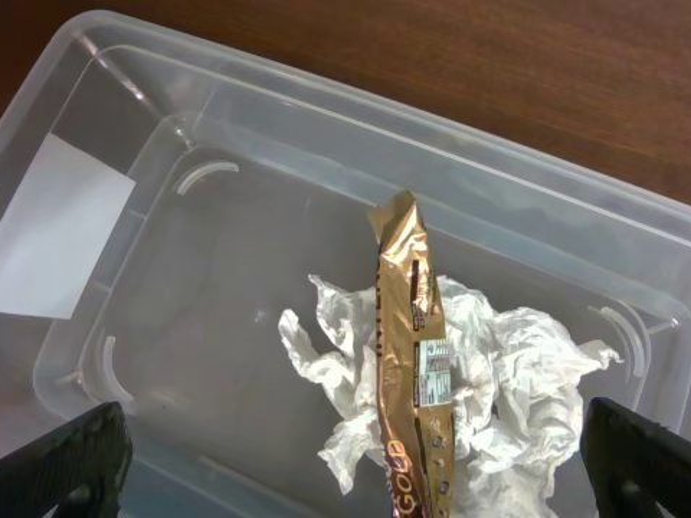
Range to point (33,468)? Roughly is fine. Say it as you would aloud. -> Three inches
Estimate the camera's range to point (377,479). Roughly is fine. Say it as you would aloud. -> Nine inches
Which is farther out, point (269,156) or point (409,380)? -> Point (269,156)
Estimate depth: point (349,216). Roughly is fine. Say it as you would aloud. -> Eleven inches
